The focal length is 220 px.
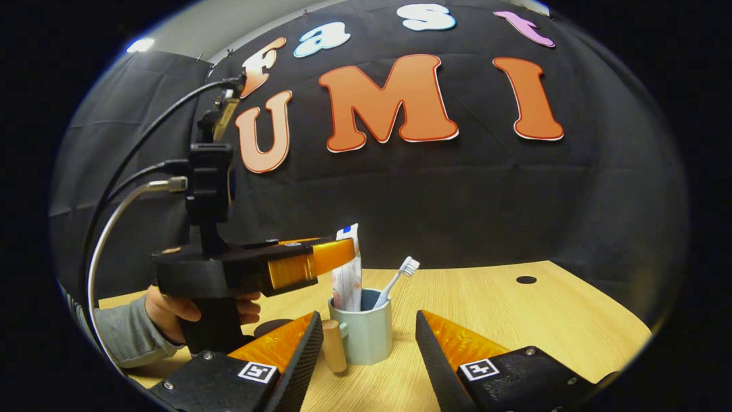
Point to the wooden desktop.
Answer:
(539, 324)

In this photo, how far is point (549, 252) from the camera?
1.508 feet

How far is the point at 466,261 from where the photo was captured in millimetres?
558

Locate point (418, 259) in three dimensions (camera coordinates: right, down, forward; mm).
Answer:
(154, 176, 604)

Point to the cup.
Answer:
(369, 329)

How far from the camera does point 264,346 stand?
3.39 inches

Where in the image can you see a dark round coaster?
(272, 326)

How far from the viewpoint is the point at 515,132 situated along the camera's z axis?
0.445 m

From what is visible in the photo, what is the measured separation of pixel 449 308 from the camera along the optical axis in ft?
1.084

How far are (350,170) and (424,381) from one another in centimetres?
58.2

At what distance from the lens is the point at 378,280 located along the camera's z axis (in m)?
0.533

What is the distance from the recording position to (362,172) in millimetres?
607

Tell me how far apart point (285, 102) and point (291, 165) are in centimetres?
26.3

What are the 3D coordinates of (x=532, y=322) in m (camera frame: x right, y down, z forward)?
(0.266, 0.201, 0.217)

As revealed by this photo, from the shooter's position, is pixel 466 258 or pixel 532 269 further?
pixel 466 258

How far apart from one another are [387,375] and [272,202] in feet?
2.303

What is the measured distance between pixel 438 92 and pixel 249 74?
782 millimetres

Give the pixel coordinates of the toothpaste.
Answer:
[348,270]

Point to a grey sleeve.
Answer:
[130,333]

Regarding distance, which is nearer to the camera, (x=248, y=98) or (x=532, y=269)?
(x=532, y=269)

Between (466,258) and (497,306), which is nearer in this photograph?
(497,306)

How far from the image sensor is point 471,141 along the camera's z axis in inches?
19.56

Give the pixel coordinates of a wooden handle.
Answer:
(335, 346)
